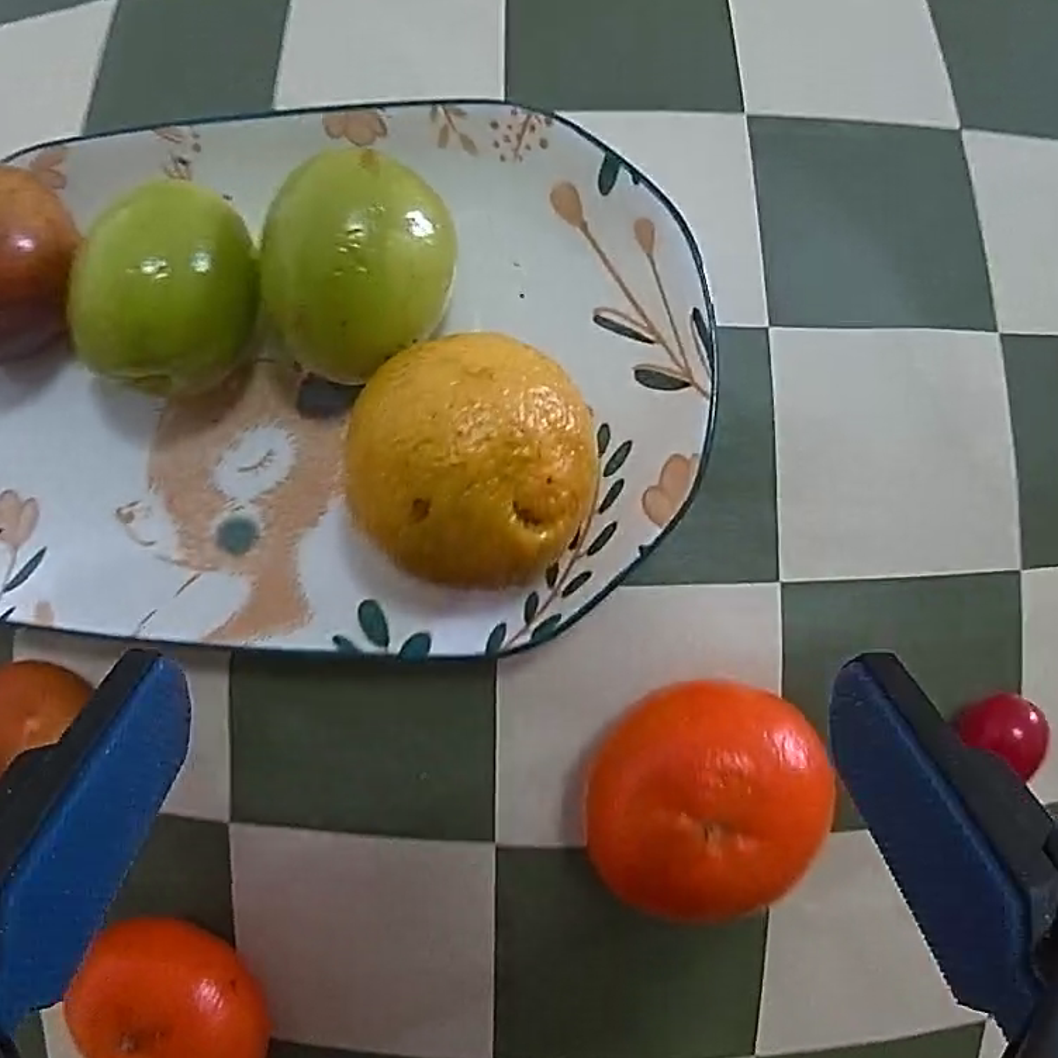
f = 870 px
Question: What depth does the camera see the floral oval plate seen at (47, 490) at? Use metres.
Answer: The depth is 0.248 m.

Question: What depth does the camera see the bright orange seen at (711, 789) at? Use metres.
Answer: The depth is 0.180 m.

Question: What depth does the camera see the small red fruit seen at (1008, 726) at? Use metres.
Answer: The depth is 0.199 m.

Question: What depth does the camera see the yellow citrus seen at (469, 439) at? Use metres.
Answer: The depth is 0.182 m.

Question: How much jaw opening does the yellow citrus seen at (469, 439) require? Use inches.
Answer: Best guess: 2.2 in.

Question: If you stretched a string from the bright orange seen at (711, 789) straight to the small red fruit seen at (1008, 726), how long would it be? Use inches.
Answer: I get 3.7 in.

